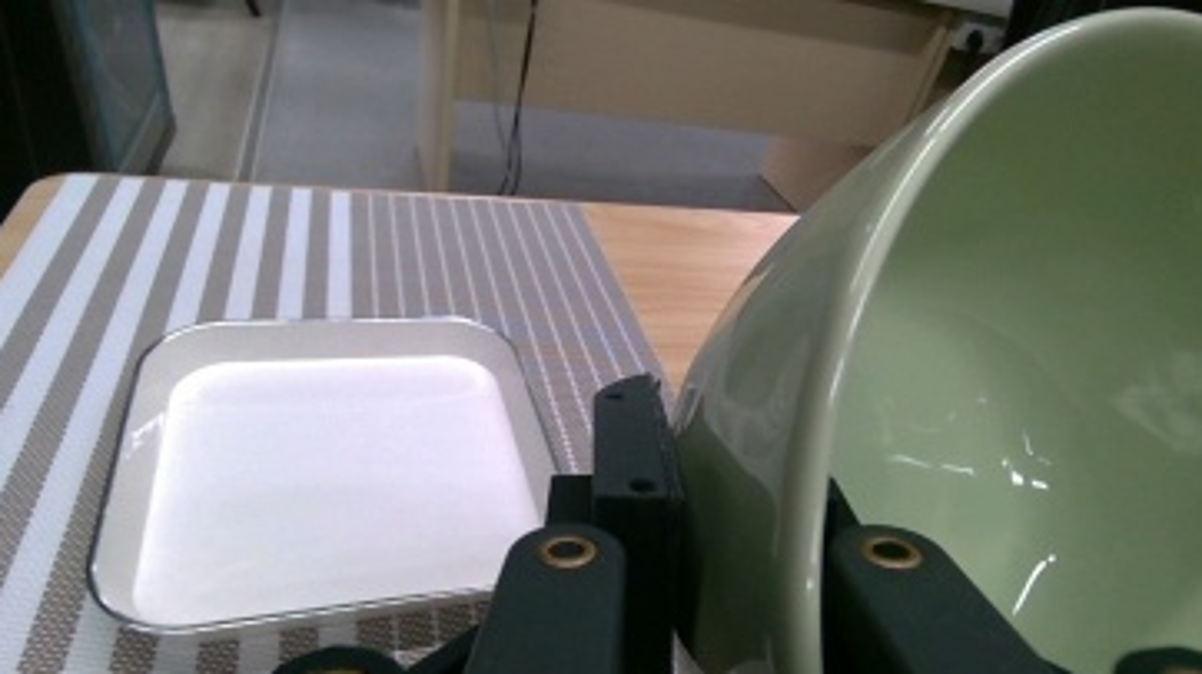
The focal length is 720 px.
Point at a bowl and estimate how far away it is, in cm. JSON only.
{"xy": [1014, 346], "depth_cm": 12.4}
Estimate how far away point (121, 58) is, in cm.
139.8
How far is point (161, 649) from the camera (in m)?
0.214
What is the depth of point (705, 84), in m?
1.639
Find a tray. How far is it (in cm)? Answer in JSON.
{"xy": [333, 469], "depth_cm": 27.9}
